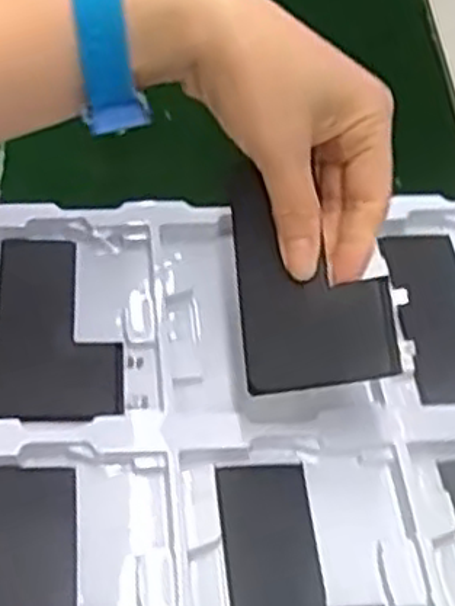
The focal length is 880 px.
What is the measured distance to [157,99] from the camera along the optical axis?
571mm

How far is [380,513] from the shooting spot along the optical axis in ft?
1.25

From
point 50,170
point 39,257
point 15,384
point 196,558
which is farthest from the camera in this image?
point 50,170

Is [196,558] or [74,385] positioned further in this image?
[74,385]

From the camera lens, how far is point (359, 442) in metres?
0.40

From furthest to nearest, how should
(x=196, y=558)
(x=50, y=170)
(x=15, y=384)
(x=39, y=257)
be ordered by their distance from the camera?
(x=50, y=170), (x=39, y=257), (x=15, y=384), (x=196, y=558)

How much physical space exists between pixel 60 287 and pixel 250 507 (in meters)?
0.15

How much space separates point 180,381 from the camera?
0.41 metres

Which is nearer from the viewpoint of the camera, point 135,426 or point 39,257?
point 135,426

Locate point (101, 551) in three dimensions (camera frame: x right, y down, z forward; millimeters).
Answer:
(-53, 104, 359)

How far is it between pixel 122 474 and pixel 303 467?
0.262 feet

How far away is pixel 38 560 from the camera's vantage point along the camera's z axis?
1.163ft

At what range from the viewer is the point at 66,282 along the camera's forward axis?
44.6cm

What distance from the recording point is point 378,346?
1.181 feet

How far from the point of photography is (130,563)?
358 millimetres

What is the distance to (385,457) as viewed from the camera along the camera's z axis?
396 millimetres

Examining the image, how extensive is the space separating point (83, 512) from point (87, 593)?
0.04m

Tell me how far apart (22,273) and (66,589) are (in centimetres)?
16.8

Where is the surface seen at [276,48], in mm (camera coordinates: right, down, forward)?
(18, -96, 341)

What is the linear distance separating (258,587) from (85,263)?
19.0cm

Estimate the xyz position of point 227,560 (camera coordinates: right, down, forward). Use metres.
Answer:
(0.000, 0.108, 0.365)
